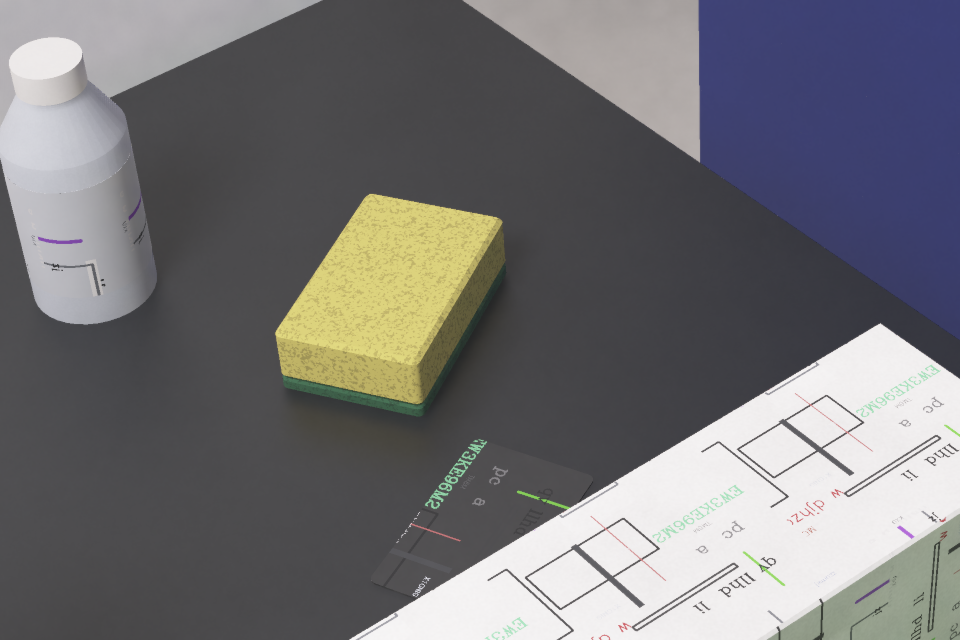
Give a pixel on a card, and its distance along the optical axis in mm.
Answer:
(478, 515), 941 mm

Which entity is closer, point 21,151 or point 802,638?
point 802,638

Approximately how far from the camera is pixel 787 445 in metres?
0.566

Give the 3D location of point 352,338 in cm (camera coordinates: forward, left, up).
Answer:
(97.9, 5.2, -0.7)

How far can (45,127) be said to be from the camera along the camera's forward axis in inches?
38.89

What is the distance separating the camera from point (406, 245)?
3.353ft

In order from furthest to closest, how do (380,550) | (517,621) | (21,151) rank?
(21,151)
(380,550)
(517,621)

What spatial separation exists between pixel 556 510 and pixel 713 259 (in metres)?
0.165

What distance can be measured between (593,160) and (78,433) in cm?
27.4

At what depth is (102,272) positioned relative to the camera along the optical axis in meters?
1.029

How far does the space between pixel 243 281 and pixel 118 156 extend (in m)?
0.088

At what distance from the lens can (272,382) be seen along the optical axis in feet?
3.309

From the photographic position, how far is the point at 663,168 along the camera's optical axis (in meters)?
1.101

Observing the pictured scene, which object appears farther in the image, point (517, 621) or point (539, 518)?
point (539, 518)

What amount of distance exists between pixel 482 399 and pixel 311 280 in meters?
0.088

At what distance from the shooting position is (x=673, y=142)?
2.311m

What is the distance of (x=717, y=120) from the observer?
1.463 m

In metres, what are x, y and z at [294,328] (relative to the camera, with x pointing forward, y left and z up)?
(0.986, 0.075, -0.003)
